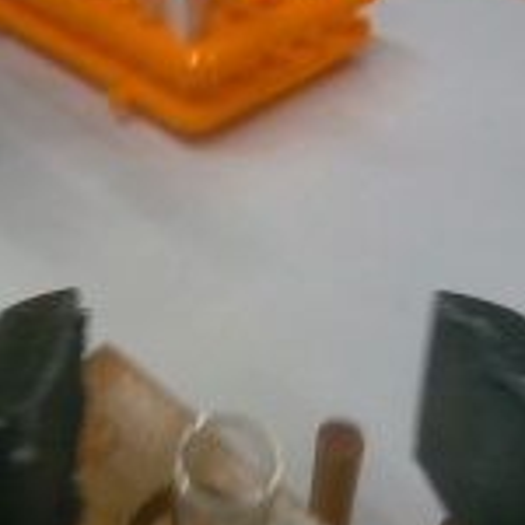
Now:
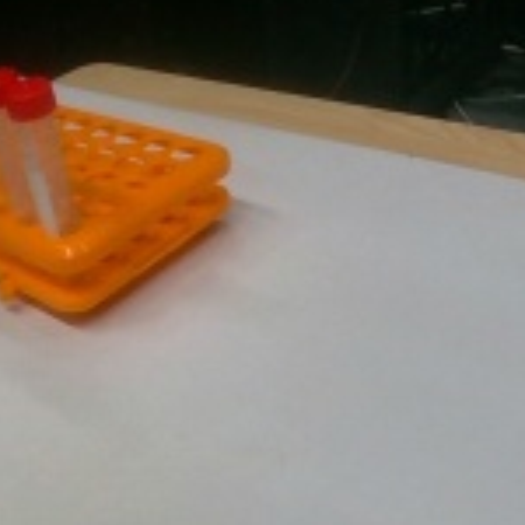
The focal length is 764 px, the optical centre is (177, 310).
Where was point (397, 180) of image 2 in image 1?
out of view
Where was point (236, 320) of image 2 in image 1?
[362, 162]
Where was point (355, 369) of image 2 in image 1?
[491, 229]
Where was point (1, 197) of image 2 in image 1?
out of view
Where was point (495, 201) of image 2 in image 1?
out of view
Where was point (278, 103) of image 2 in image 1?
out of view
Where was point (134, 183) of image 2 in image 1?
out of view
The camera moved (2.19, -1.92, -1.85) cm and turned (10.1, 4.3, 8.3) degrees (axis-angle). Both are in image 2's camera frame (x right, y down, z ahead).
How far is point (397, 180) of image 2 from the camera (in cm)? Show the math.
Match in image 1: out of view, so can't triangulate
Depth by eye ~ 44.6 cm
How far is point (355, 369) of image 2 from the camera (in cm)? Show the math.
Match in image 1: (491, 229)
Lens distortion: small
Corrected for the turn = (491, 229) rotated by (-10.1, -4.3, -8.3) degrees = (419, 325)
Shift in x = 419 - 355 = 64 px
Pixels from centre = 419 - 177 = 242 px
Depth = (focal length * move right - pixels from centre * move ahead) / shift = (764 * 2.19 - 242 * (-1.85)) / 64 = (1673.16 - (-447.7)) / 64 = 2120.86 / 64 = 33.1 cm
